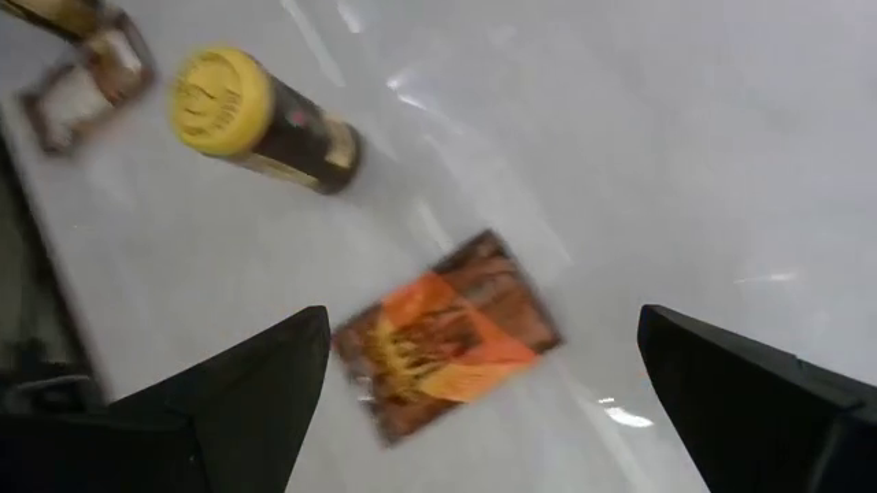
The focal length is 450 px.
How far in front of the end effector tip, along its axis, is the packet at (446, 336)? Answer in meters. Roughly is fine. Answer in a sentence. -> Projected onto the approach axis, the distance from the fingertips to the packet at (446, 336) comes to 0.13 m.
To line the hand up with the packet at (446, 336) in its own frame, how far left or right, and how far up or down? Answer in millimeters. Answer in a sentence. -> The in-plane displacement from the gripper axis to the packet at (446, 336) amounts to 12 mm left and 82 mm down.
